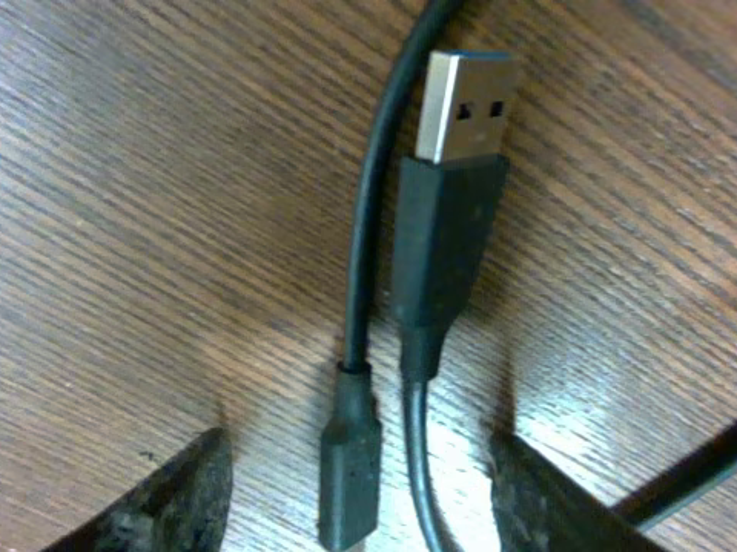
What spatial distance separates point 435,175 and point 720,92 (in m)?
0.044

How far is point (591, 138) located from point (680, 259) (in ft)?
0.084

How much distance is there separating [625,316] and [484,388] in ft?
0.089

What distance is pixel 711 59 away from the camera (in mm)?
69

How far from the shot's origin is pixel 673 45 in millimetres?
69

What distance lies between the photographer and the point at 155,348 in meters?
0.090

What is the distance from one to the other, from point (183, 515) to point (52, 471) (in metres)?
0.051

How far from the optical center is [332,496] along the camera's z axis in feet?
0.306

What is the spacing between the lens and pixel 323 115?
0.242ft

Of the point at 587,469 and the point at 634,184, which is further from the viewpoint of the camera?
the point at 587,469

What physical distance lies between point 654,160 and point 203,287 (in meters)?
0.075

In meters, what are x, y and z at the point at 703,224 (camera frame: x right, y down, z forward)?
(0.053, -0.008, 0.078)

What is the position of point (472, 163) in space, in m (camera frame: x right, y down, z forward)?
(0.014, -0.015, 0.068)

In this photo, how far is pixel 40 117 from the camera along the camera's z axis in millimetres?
75

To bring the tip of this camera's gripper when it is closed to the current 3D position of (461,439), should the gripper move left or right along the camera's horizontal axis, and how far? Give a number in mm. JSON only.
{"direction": "right", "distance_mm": 18}

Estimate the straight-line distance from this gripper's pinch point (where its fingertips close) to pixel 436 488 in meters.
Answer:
0.017

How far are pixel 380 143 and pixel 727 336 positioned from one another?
6.8 centimetres

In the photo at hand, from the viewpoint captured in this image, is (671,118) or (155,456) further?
(155,456)

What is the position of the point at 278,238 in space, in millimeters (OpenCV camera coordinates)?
(-15, -6, 81)

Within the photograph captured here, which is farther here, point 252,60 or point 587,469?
point 587,469

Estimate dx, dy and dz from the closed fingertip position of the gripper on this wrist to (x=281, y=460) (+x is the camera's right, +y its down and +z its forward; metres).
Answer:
(-0.017, 0.002, 0.004)

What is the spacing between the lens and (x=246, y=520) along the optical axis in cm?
10.6

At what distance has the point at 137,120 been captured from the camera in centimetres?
7.5

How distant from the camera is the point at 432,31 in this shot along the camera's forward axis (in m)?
0.068
